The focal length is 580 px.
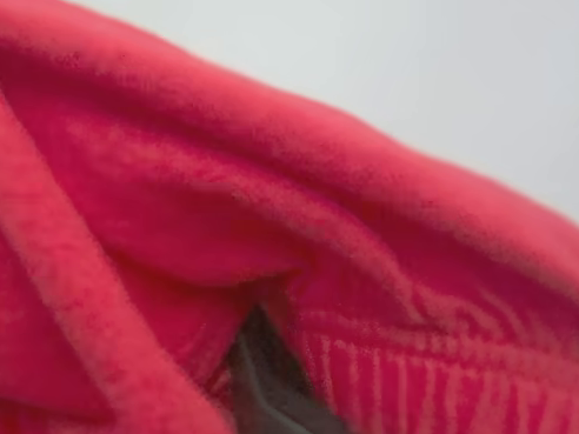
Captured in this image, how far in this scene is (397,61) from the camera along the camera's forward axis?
2.036 ft

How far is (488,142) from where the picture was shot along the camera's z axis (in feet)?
1.98

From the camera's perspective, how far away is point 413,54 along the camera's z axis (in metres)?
0.61

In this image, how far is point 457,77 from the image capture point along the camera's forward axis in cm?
59.9

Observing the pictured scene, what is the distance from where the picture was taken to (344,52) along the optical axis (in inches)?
25.31

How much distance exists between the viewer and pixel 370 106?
0.64m

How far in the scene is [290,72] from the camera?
67.8 centimetres

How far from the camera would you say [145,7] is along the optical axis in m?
0.75
